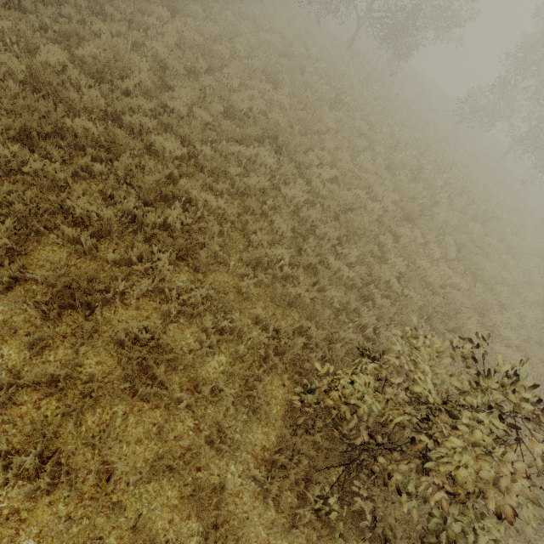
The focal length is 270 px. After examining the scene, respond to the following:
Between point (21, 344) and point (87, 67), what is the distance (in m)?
5.98

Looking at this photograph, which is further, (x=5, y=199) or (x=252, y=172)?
(x=252, y=172)

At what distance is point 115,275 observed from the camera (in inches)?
163

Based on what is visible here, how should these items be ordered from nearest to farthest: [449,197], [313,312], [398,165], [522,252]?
1. [313,312]
2. [398,165]
3. [449,197]
4. [522,252]

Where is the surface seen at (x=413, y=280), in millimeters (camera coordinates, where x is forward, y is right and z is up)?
(6820, 3549, -224)

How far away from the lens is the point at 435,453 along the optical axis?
2.58m

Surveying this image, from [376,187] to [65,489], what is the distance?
9704 millimetres

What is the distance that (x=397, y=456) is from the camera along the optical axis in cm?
310

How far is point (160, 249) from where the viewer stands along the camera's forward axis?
14.5 ft

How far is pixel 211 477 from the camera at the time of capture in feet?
11.1

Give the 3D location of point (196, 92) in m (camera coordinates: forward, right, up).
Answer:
(6.99, -1.93, 4.62)

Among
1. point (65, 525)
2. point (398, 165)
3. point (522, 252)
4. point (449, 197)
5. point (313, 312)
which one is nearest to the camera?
point (65, 525)

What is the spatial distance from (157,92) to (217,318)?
6.43 m

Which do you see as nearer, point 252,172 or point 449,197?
point 252,172

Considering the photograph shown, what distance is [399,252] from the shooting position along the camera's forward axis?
25.6 feet

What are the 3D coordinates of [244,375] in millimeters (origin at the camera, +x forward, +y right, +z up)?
(4254, -432, -1615)

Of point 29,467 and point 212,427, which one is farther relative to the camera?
point 212,427

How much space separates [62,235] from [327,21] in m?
30.3

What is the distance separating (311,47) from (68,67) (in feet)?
48.0

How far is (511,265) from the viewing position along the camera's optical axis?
10258 millimetres

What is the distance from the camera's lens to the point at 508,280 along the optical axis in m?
9.41

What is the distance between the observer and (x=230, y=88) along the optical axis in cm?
868
